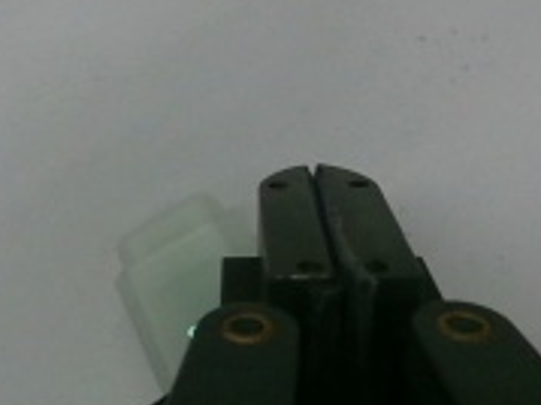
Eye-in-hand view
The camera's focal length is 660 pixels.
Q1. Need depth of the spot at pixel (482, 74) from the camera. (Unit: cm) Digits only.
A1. 13.4

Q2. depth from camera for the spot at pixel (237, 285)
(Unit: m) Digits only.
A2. 0.088

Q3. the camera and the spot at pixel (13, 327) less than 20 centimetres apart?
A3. yes

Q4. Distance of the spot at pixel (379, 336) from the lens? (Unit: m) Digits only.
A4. 0.080

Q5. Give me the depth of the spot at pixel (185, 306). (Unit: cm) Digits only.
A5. 11.4

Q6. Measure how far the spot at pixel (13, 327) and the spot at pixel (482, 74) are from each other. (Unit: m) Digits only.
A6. 0.112

